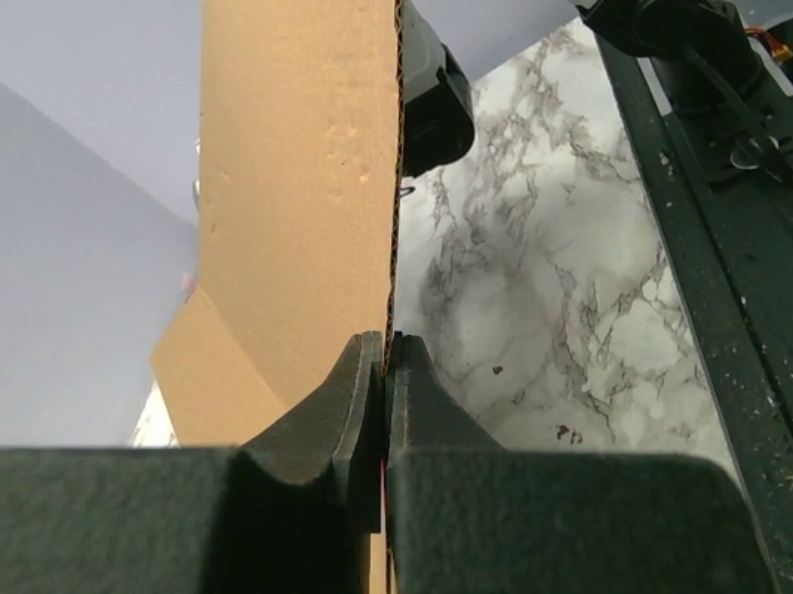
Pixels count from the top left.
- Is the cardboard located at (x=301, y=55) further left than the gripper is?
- Yep.
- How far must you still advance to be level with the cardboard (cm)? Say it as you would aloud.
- Eleven centimetres.
